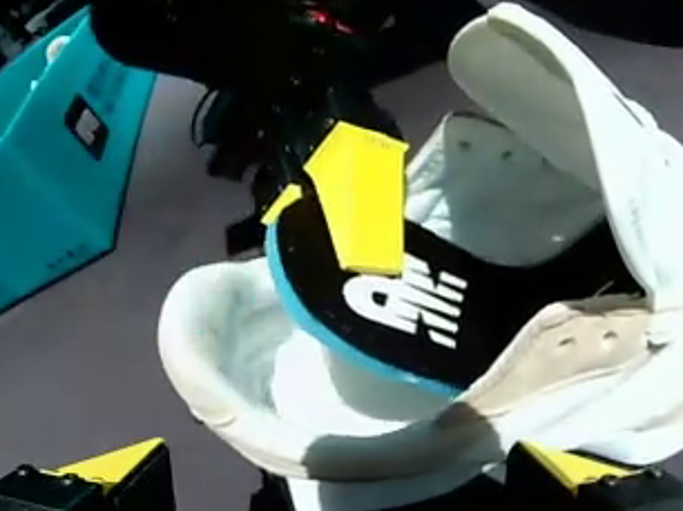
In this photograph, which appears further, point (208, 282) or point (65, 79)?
point (65, 79)

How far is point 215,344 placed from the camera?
140mm

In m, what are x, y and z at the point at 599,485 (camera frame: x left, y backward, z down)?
(-0.046, -0.067, 0.040)

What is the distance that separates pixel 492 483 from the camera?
17.9 centimetres

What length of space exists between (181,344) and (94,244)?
0.940 ft

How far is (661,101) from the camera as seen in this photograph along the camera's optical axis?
0.859 ft

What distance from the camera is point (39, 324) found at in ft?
1.172

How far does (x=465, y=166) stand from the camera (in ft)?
0.470

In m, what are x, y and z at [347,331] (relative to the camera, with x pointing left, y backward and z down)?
(-0.001, -0.113, 0.018)

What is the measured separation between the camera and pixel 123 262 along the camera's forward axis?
35.7 centimetres

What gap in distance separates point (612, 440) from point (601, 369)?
0.054m

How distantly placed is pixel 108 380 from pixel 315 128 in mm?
246

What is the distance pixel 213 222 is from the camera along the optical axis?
34.3 centimetres

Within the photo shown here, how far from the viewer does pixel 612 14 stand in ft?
1.096

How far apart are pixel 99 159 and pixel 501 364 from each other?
404 millimetres

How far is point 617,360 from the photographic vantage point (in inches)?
4.26

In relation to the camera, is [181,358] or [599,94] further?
[181,358]

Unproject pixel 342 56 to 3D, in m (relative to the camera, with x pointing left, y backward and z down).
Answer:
(0.000, -0.157, -0.070)

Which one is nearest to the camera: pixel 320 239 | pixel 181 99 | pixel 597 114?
pixel 597 114

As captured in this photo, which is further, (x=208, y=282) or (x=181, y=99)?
(x=181, y=99)

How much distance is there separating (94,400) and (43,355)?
9.4cm

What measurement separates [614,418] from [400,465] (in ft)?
0.241

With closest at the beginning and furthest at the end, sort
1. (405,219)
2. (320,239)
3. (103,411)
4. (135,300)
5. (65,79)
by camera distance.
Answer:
(320,239), (405,219), (103,411), (135,300), (65,79)
